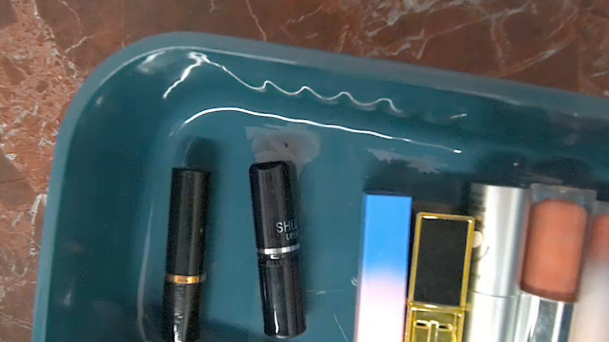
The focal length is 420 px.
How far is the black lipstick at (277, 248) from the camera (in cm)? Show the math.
Physical span ≈ 7.6 cm
Opposite edges: (270, 162), (286, 337)
Span in the image = √((286 - 270)² + (337 - 162)²) = 176 px
Distance = focal length · physical span / span in the image = 420 · 7.6 / 176 = 18.1 cm
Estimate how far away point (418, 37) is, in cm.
19.3
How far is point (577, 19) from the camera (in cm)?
18.3
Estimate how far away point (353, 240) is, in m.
0.203
